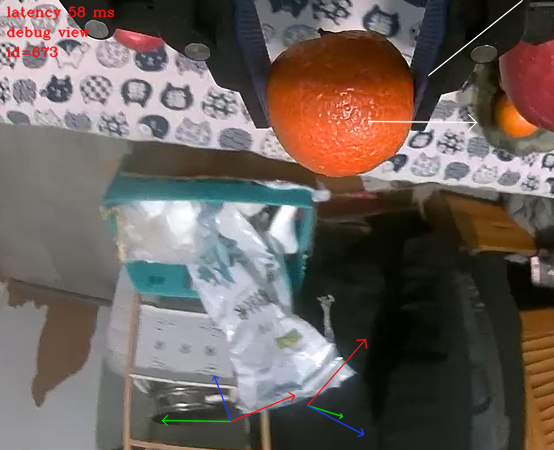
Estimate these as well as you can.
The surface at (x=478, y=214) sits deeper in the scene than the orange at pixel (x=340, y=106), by 84.5 cm.
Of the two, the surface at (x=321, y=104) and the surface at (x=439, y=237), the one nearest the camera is the surface at (x=321, y=104).
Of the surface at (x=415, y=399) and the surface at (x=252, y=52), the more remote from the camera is the surface at (x=415, y=399).
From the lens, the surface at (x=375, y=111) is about 8.9 cm away.
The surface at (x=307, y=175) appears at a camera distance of 58.0 cm.
